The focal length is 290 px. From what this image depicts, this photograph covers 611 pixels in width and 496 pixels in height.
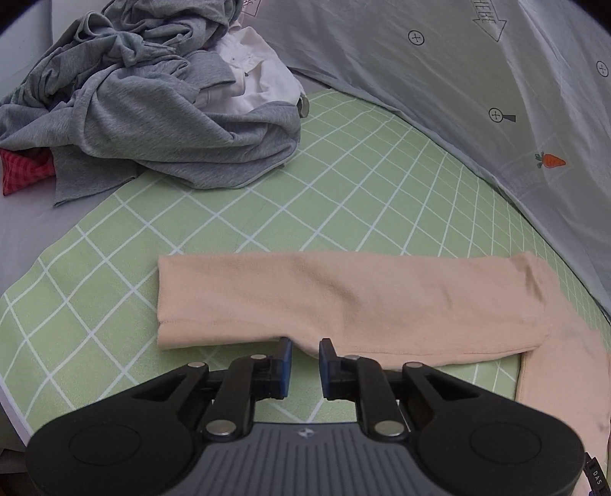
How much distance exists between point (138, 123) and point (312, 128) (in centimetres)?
23.3

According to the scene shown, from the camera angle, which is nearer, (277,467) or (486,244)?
(277,467)

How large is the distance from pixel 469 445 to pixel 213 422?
0.06 meters

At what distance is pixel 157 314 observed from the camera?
172 millimetres

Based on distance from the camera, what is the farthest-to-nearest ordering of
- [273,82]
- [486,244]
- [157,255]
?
[486,244] > [273,82] > [157,255]

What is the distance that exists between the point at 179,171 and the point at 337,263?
0.16 m

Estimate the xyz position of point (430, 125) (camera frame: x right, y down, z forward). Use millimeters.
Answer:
(233, -284, 438)

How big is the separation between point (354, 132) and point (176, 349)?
0.36 metres

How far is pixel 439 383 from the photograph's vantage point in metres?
0.08

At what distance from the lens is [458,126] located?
16.11 inches

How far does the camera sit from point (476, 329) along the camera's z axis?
0.24 metres

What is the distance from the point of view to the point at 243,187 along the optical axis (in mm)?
258

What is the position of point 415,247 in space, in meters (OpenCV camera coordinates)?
(0.115, -0.031, 0.279)

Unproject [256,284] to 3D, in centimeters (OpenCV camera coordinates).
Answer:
(-3.6, 0.5, 20.7)

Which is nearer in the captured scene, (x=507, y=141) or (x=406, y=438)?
(x=406, y=438)

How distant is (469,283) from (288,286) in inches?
7.72

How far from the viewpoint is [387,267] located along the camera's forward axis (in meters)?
0.24

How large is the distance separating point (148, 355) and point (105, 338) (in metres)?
0.04

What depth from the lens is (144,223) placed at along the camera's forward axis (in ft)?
0.69

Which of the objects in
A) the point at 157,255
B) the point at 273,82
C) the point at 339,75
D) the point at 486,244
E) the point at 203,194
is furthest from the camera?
the point at 339,75

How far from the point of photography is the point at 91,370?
5.74 inches

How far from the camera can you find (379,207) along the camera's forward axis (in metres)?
0.29

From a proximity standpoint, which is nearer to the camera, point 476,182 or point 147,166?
point 147,166
